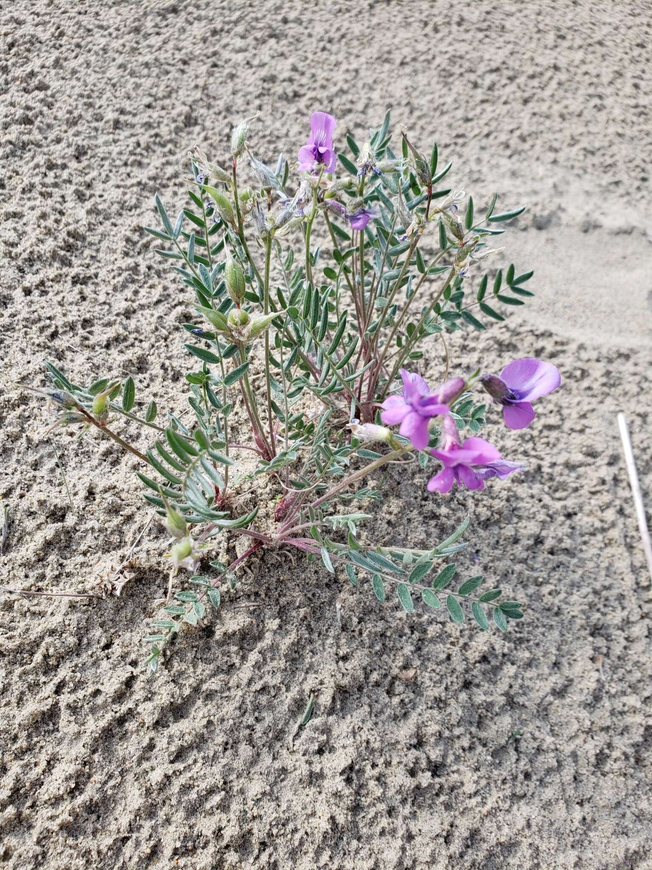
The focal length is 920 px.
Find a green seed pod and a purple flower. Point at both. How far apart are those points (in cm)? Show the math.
Green seed pod: pixel (234, 278), depth ≈ 23.9 cm
Purple flower: pixel (467, 462), depth ≈ 21.4 cm
Offset across the image ≈ 7.3 cm
Depth offset = 23.9 − 21.4 = 2.5 cm
Total distance = √(offset across the image² + depth offset²) = √(7.3² + 2.5²) = 7.7 cm
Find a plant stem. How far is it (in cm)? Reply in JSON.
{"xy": [268, 343], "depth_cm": 25.7}
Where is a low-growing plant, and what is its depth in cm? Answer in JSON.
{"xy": [319, 365], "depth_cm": 30.7}
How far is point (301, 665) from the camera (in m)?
0.29
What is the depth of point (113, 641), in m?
0.29
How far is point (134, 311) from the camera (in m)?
0.37
